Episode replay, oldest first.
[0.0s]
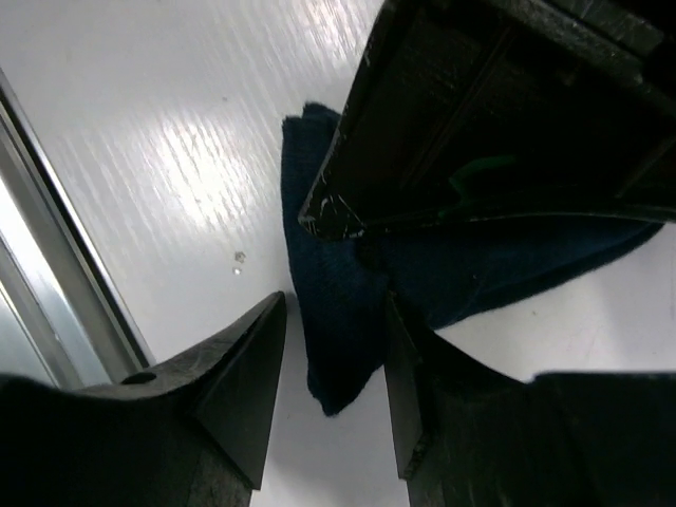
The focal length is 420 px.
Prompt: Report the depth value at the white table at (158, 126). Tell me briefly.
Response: The camera is 5.6 in from the white table at (158, 126).

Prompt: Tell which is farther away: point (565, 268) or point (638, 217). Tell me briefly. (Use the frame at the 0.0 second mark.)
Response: Point (565, 268) is deeper.

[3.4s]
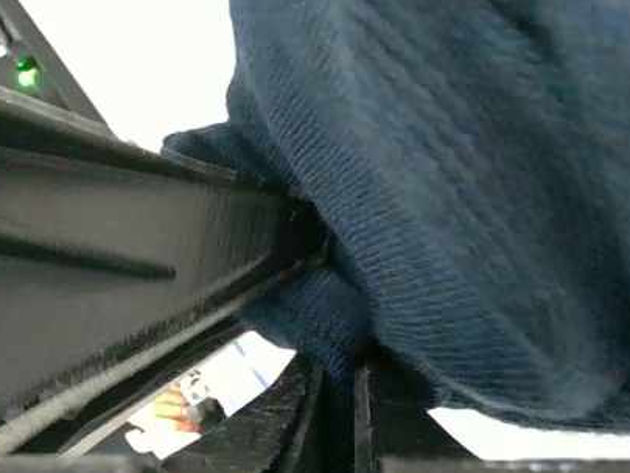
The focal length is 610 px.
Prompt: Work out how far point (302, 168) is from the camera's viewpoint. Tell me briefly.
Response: About 4.3 in.

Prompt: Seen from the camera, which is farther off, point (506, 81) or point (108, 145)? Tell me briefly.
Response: Probably point (108, 145).

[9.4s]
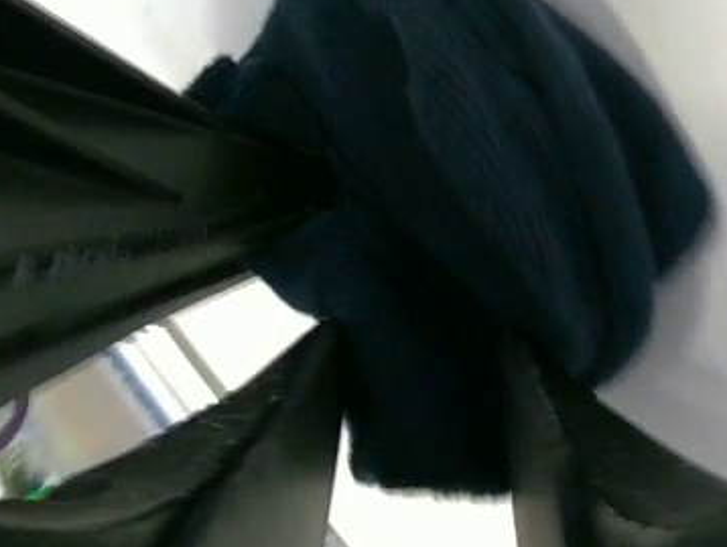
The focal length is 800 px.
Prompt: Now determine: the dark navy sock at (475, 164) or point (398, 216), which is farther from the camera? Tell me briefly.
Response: I'd go with point (398, 216).

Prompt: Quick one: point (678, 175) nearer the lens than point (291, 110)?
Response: yes

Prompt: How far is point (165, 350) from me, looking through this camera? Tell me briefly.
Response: I'd say 12.6 in.

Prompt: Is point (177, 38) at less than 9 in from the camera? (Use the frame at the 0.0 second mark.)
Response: yes

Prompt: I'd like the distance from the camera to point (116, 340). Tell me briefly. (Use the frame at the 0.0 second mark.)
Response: Its depth is about 5.9 in.

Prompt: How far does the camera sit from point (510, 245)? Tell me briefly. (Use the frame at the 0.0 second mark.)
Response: Roughly 5.5 in from the viewpoint.

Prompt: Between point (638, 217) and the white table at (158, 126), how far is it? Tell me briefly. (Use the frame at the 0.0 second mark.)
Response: I'd say 5.6 in.

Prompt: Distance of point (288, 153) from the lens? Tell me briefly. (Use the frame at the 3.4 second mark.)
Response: Point (288, 153) sits about 4.4 in away.

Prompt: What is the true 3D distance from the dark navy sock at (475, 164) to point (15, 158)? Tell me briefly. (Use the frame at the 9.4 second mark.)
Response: That's roughly 2.8 in.

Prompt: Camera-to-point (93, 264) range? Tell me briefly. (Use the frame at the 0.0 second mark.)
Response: Estimated at 5.8 in.

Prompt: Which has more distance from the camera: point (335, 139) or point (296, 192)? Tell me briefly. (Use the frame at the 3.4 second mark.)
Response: Point (296, 192) is farther.

